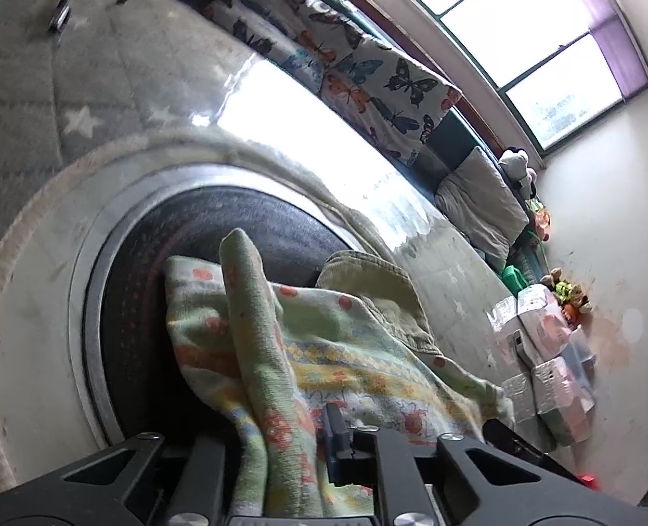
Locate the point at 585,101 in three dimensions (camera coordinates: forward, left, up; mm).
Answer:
(2398, -2110, 1395)

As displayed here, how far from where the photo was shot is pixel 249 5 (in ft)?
4.424

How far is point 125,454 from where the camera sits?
0.243 ft

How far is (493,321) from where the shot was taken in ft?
1.571

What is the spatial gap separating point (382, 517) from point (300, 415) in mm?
59

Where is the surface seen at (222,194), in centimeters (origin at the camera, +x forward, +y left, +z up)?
(22.9, 6.1, 4.3)

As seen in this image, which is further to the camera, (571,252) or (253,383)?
(571,252)

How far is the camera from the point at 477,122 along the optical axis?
7.156 ft

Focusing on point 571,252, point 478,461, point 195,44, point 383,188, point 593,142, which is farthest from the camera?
point 593,142

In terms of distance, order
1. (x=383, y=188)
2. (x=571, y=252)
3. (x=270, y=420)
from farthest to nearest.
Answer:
1. (x=571, y=252)
2. (x=383, y=188)
3. (x=270, y=420)

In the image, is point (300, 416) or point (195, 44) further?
point (195, 44)

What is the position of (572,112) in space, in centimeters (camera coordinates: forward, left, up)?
(248.6, -200.8, 129.9)

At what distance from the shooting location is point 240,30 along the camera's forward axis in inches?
51.23

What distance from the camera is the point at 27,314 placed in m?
0.111

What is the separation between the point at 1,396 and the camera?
0.089 meters

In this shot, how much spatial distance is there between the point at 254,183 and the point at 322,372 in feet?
0.470

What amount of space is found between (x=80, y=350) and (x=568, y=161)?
327.7 centimetres

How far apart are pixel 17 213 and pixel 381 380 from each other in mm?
188

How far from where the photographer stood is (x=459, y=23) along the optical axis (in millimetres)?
2222

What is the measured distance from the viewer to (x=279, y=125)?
33.4 cm

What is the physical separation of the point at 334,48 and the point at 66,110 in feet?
5.378

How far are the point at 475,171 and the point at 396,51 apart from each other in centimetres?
76.9

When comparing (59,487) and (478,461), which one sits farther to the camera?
(478,461)
